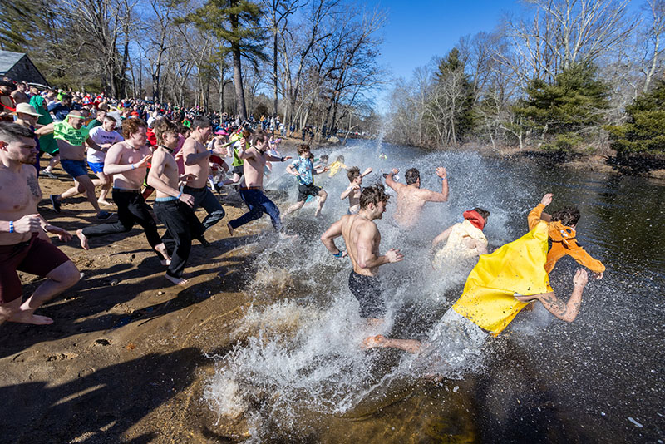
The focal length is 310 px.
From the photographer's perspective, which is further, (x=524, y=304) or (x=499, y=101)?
(x=499, y=101)

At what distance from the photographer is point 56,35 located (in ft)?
100.0

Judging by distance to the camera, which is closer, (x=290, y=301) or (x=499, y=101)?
(x=290, y=301)

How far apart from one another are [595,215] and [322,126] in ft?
78.5

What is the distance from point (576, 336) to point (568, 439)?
1786 mm

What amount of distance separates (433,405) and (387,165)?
15361 millimetres

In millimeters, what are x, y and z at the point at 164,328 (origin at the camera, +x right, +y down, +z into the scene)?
(-1714, 1079, 3156)

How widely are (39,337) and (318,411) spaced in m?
2.59

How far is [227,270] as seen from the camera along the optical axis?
4.50m

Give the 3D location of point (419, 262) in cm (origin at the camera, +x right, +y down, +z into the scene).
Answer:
(146, 68, 521)

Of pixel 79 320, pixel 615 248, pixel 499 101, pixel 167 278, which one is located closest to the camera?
pixel 79 320

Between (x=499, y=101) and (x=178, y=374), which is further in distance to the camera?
(x=499, y=101)

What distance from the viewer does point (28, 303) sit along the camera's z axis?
280cm

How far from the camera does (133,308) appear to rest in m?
3.38

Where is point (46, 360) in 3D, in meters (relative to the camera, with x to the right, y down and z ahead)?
(-2.37, 1.15, 2.57)

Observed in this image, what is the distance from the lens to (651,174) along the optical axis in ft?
65.0

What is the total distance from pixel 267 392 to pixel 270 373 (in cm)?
20

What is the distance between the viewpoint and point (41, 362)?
254cm

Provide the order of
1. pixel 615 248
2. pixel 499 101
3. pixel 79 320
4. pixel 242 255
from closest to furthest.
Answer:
1. pixel 79 320
2. pixel 242 255
3. pixel 615 248
4. pixel 499 101

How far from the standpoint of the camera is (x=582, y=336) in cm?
392

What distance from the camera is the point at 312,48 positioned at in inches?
1008

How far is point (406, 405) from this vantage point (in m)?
2.65

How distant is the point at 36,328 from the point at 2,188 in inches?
53.9
